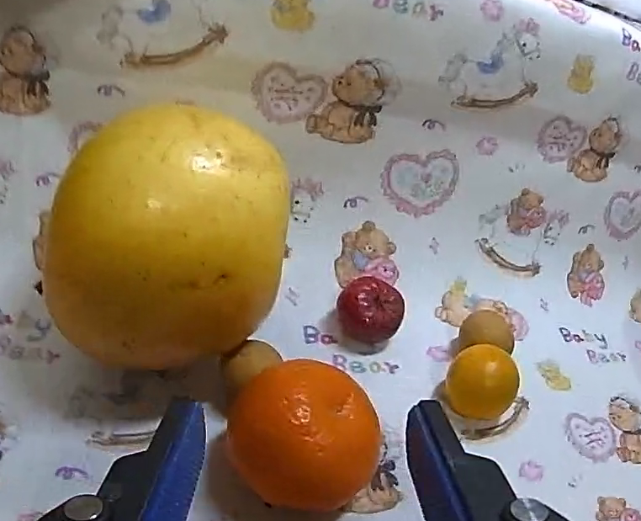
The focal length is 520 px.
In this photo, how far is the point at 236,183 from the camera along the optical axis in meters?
0.14

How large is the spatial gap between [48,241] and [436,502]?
0.12 metres

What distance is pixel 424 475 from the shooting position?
0.314ft

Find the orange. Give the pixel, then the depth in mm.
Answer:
(304,435), 130 mm

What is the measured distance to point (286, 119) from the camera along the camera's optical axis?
198mm

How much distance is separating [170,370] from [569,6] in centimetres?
22.4

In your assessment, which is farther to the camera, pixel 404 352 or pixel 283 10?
pixel 404 352

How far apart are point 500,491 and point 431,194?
16.7 centimetres

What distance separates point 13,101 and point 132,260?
103 mm

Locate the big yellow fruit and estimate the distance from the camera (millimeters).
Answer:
(166,235), 130 millimeters

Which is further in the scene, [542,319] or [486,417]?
[542,319]

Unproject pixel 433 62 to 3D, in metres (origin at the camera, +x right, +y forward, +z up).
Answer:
(0.045, 0.191, 0.078)

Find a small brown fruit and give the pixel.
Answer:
(253, 361)

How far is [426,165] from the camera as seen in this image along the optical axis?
0.727ft

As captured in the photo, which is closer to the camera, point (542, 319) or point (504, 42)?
point (504, 42)

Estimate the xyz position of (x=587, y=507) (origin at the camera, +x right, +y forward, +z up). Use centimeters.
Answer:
(10.3, 16.1, -9.2)

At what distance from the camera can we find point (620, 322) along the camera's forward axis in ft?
0.84

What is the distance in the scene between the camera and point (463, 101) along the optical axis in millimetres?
204

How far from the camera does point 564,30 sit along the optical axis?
0.19 meters

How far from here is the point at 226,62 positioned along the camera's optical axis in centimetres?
17.8
